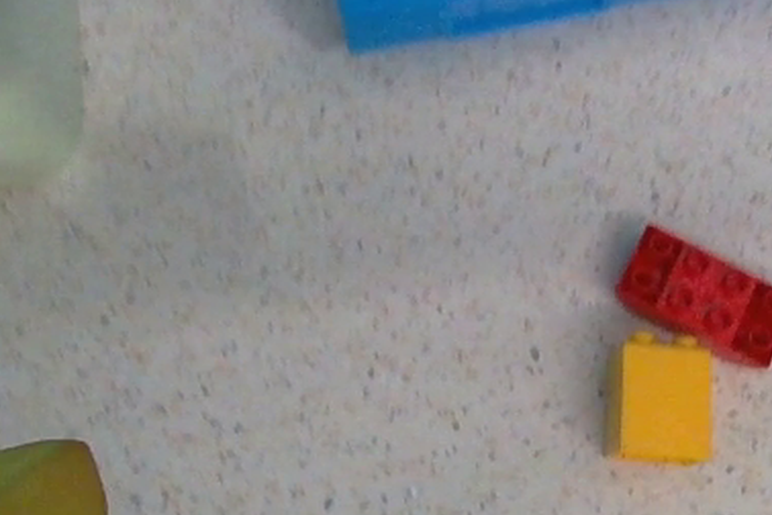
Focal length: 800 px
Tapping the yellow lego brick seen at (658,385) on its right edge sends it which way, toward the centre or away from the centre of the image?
Toward the centre

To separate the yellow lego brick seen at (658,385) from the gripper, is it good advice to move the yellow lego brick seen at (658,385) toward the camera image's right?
Yes

